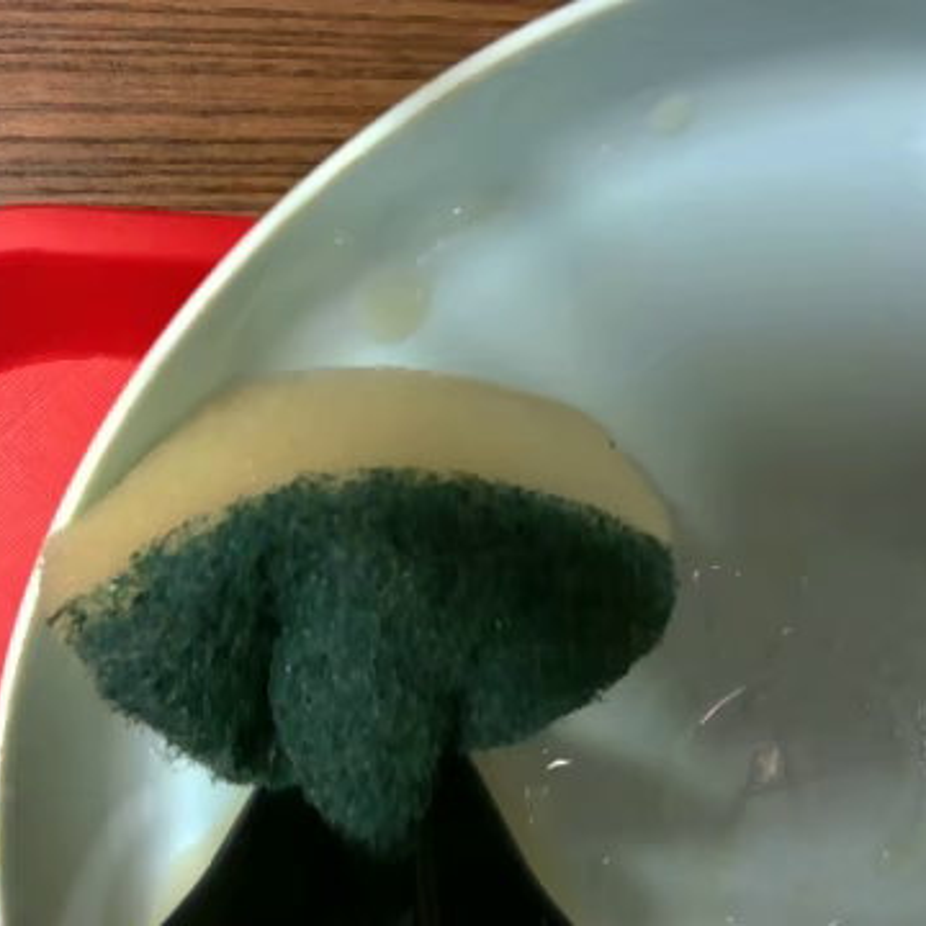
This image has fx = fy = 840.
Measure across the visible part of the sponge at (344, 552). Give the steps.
Real span ≈ 4.2 cm
Edge pixels: (223, 400), (497, 744)
Span in pixels = sqrt((497 - 223)^2 + (744 - 400)^2) = 440 px
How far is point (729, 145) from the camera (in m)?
0.087
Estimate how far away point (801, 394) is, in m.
0.099
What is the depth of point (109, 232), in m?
0.088
